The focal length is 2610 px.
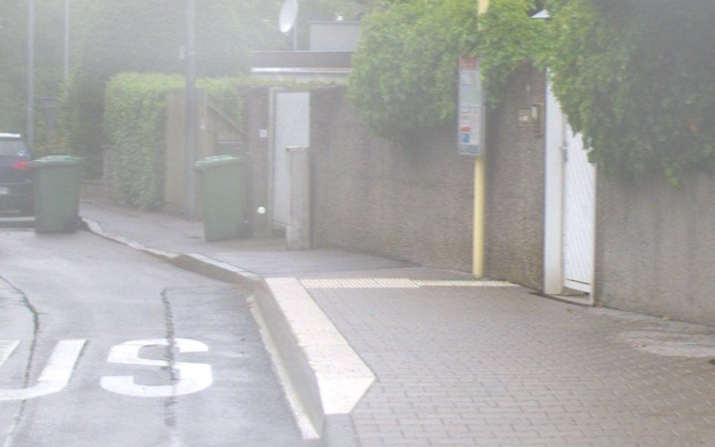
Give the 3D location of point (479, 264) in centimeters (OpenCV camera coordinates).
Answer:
(107, 36, 2290)

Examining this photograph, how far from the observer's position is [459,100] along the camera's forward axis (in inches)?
899

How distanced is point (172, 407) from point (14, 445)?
5.04 ft

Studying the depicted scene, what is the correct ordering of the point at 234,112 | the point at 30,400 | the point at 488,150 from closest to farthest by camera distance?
1. the point at 30,400
2. the point at 488,150
3. the point at 234,112

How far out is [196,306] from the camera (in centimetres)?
2074

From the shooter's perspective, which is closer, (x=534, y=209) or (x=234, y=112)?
(x=534, y=209)

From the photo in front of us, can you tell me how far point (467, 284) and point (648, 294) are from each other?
286 centimetres

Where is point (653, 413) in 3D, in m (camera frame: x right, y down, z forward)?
(1.37, 0.87, 12.08)

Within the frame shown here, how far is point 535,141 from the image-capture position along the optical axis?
21.0 m

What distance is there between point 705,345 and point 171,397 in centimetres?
324

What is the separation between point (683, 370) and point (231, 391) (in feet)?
8.07

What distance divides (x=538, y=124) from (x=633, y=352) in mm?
6623

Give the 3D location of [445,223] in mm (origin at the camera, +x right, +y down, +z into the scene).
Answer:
(812, -4, 24170)

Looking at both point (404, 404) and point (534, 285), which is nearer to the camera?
point (404, 404)

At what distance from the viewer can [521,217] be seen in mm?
21482

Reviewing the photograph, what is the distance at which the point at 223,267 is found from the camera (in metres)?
26.7

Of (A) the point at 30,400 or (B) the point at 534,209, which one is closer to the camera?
(A) the point at 30,400

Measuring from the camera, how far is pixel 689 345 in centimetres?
1493

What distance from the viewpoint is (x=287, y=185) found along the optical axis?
3323 cm

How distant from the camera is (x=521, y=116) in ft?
70.5

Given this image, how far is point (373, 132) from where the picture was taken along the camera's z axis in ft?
90.0

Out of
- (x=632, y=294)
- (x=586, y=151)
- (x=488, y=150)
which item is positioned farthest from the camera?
(x=488, y=150)

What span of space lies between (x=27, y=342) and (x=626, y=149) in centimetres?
427
